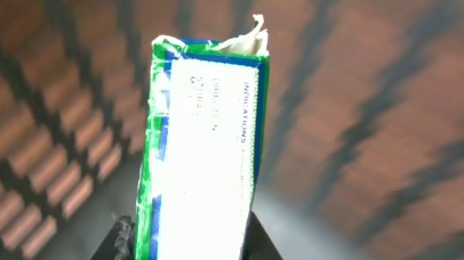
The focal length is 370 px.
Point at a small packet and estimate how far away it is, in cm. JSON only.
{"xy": [209, 74], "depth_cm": 7.4}
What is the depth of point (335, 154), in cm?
19.6
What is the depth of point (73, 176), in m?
0.248
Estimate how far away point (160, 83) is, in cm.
7.4
